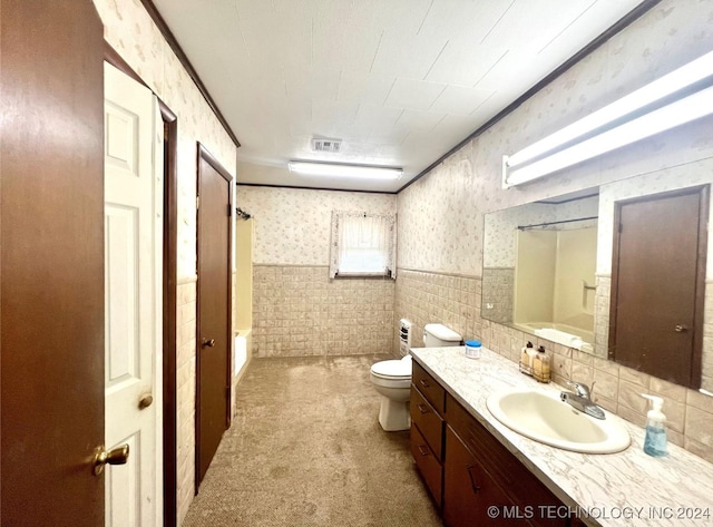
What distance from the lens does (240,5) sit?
1.09m

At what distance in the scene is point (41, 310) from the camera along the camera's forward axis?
482 mm

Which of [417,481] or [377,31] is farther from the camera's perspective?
[417,481]

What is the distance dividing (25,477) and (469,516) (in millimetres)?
1431

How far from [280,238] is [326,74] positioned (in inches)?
101

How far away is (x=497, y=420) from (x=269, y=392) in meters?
2.40

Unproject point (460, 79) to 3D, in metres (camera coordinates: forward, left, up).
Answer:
(1.49, -0.56, 0.98)

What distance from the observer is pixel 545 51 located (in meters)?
1.27

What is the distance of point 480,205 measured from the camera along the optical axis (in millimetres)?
2061

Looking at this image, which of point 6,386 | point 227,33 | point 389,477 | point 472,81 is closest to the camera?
point 6,386

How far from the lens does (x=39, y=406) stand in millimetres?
472

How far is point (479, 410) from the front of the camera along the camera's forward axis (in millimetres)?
1140

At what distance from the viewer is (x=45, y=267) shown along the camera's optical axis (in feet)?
1.61

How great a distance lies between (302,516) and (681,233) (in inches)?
82.9

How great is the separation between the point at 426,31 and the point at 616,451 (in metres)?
1.71

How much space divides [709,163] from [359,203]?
129 inches

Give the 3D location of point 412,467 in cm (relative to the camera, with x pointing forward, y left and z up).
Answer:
(189, -38, -138)

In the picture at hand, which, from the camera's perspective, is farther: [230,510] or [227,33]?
[230,510]

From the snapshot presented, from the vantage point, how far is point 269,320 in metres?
3.80

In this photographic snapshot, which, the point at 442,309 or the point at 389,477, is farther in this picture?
the point at 442,309

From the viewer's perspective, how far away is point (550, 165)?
54.7 inches

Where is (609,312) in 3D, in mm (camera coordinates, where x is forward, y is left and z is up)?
(1194, -1084, -210)

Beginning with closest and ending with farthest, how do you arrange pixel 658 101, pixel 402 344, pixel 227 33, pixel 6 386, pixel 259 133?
pixel 6 386 → pixel 658 101 → pixel 227 33 → pixel 259 133 → pixel 402 344
